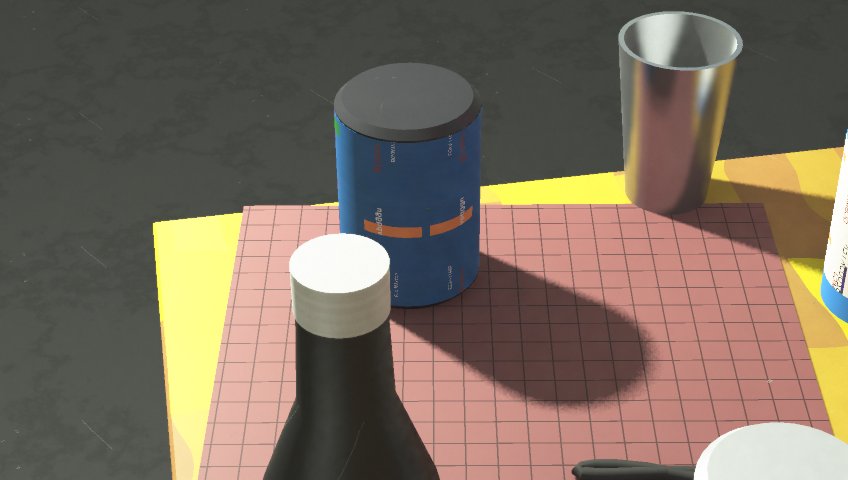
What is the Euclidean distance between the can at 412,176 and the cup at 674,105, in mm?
162 mm
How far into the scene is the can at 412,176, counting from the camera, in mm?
776 mm
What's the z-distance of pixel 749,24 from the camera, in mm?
2615 mm
